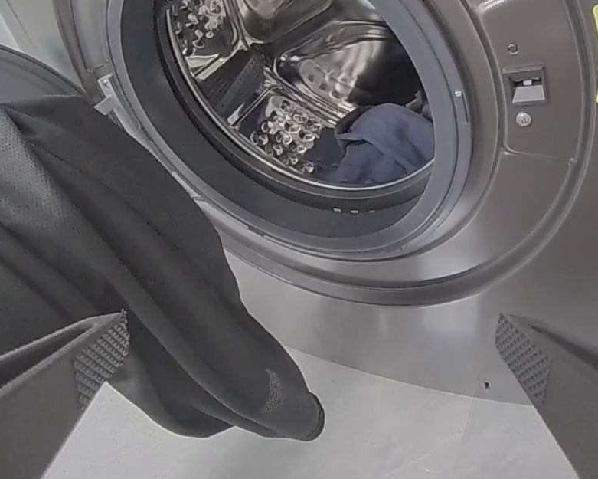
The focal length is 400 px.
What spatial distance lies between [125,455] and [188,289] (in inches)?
24.50

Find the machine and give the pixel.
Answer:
(309, 326)

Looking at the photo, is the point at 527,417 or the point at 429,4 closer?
the point at 429,4

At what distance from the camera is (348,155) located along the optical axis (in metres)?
0.466

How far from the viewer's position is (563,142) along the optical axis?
7.59 inches

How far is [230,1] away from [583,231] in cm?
57.2

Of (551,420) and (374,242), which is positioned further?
(374,242)

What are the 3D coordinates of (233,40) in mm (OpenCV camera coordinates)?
(-112, -325, 598)

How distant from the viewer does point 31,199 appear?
0.574 ft

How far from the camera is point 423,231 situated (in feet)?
1.018

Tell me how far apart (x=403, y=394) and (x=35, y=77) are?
0.614 meters

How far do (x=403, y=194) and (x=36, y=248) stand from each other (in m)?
0.305

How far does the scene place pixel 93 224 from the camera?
20.5cm

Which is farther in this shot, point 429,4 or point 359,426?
point 359,426

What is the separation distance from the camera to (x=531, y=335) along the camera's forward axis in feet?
0.314

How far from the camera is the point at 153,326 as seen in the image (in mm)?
228

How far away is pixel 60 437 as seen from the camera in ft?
0.268

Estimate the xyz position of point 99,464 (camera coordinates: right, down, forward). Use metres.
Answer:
(-0.360, 0.438, 0.689)
